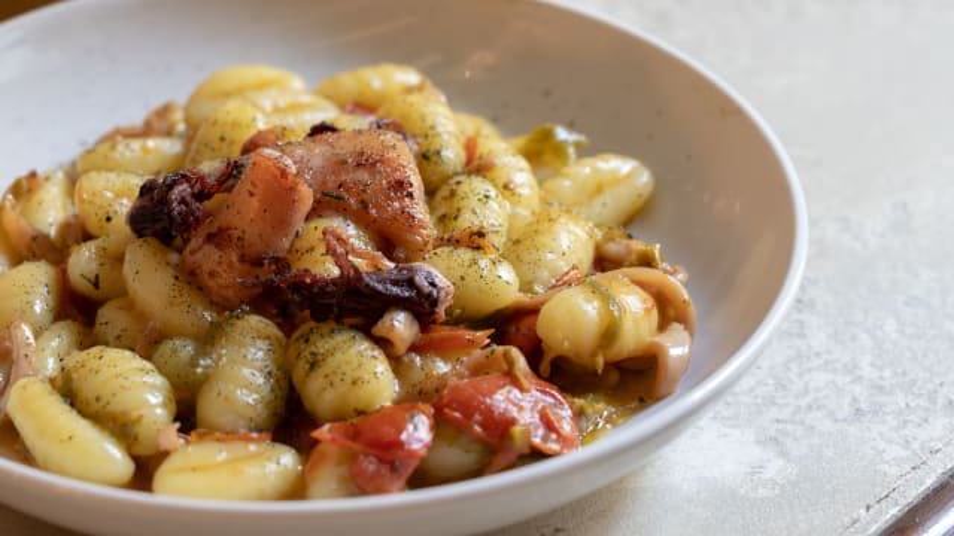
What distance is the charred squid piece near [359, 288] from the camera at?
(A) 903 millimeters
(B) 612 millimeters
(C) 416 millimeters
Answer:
(C)
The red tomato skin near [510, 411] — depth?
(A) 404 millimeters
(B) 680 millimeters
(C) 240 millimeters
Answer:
(A)
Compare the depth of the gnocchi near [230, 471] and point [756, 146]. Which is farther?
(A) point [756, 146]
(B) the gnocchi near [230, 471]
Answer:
(A)
